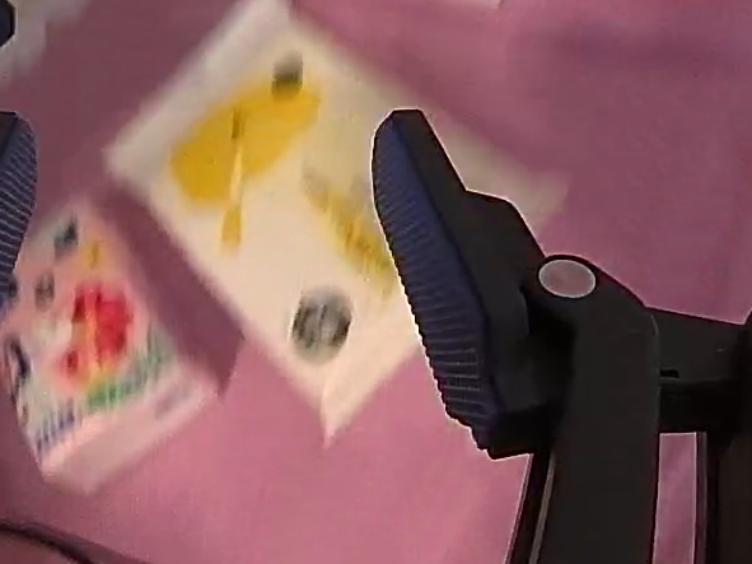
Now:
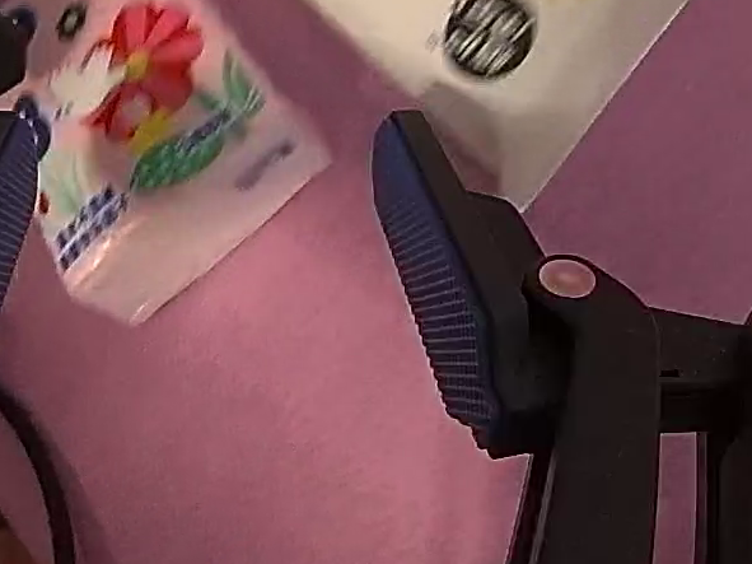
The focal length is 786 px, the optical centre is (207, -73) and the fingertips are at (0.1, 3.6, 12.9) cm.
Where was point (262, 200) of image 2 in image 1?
[174, 423]
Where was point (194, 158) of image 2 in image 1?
[127, 395]
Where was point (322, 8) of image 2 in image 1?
[215, 292]
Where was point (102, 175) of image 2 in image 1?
[65, 394]
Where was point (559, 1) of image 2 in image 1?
[367, 309]
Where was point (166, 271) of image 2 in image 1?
[109, 461]
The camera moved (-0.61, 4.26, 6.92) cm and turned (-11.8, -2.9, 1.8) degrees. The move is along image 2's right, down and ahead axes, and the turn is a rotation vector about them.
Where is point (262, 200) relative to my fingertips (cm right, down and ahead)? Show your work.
Same point in image 1: (174, 423)
Lens distortion: too large to triangulate
Depth by eye ≈ 12.9 cm
Right of the camera ≈ 0.9 cm
Down from the camera ≈ 4.7 cm
From the fingertips = (right, down, depth) − fingertips = (0.9, 4.7, 12.9) − (0.1, 3.6, 12.9) = (0.8, 1.1, 0.0) cm
Between the fingers? yes
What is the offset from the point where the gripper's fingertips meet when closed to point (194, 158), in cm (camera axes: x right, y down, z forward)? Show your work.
Same point in image 1: (127, 395)
Lens distortion: too large to triangulate
Depth by eye ≈ 12.4 cm
Right of the camera ≈ -0.2 cm
Down from the camera ≈ 3.8 cm
From the fingertips = (right, down, depth) − fingertips = (-0.2, 3.8, 12.4) − (0.1, 3.6, 12.9) = (-0.3, 0.2, -0.5) cm
Between the fingers? yes
